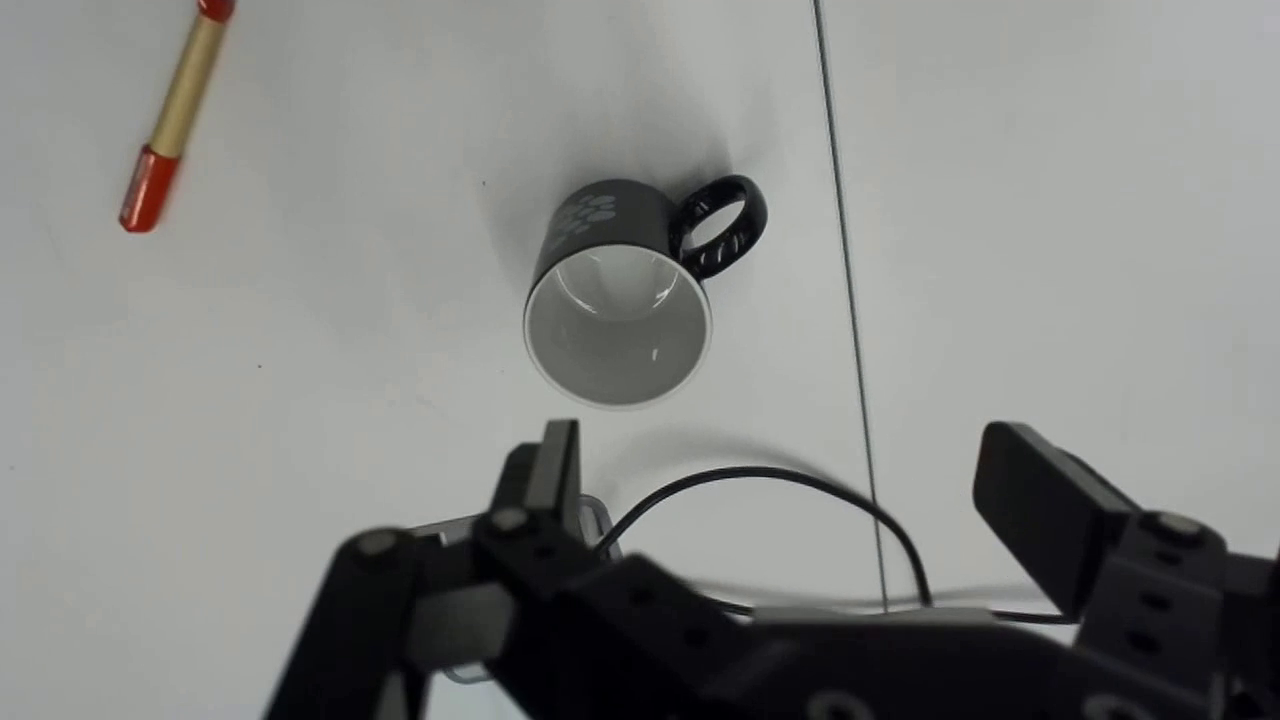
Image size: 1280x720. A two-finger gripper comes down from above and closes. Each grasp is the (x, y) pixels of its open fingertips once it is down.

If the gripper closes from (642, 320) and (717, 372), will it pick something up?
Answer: Yes

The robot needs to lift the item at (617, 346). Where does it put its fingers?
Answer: [[645, 291], [747, 325]]

